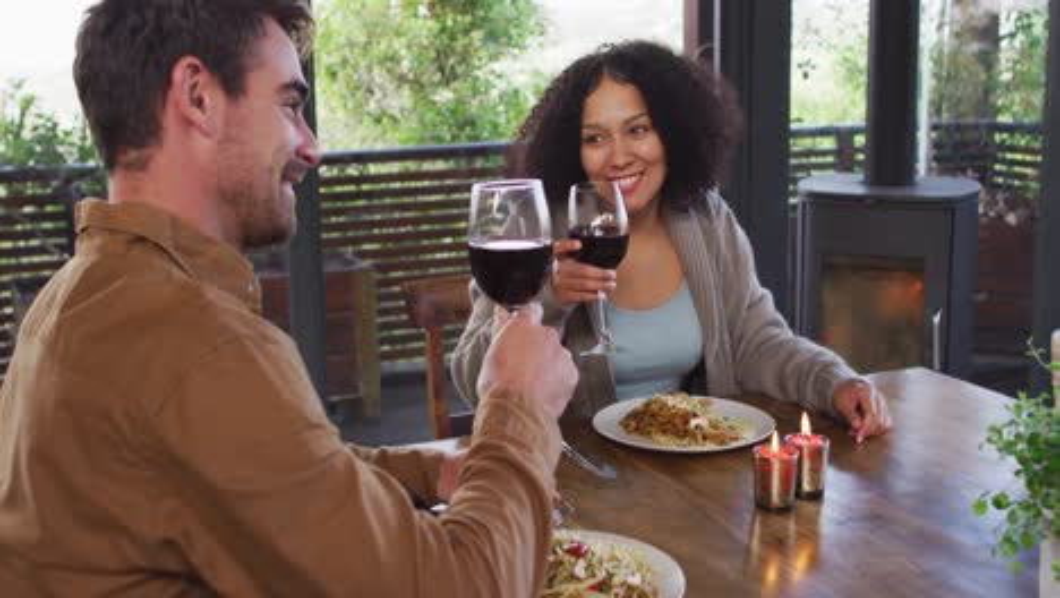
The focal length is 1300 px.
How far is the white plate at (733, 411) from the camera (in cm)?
206.6
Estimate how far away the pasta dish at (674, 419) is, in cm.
199.9
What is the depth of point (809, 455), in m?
1.767
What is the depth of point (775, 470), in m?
1.709
